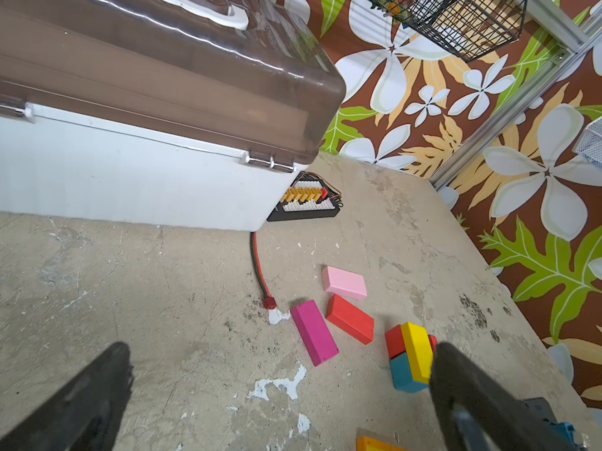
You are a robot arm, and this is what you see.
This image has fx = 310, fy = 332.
Input: Suppose the picture is spun 180°: on which side of the blue cube near (402,378) does the pink bar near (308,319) land, right or left? Answer in JSON.
Output: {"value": "right"}
Input: With the photo rotated by one half turn, is the blue cube near (402,378) to the right or left of the pink bar? Answer in JSON.
Output: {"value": "left"}
